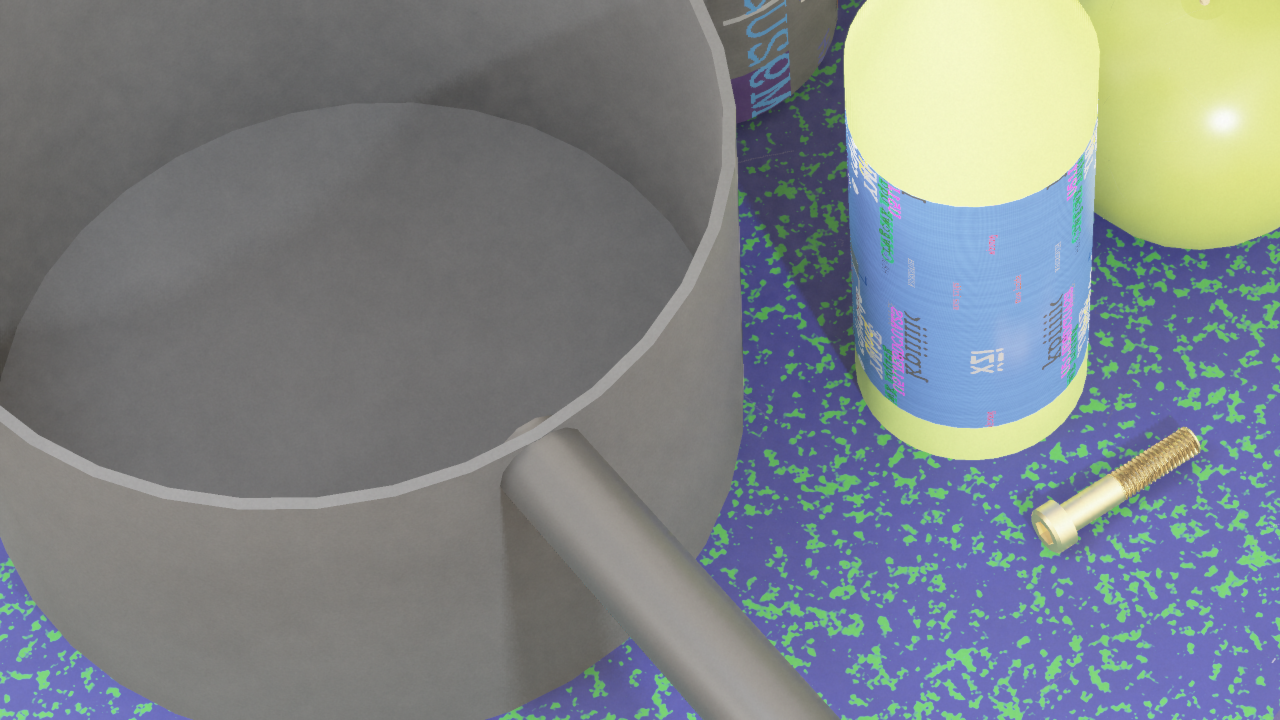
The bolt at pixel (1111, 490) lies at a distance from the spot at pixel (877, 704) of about 8.0 centimeters.
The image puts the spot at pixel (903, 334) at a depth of 107.7 centimeters.
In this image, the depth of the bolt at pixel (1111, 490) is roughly 109.6 centimeters.
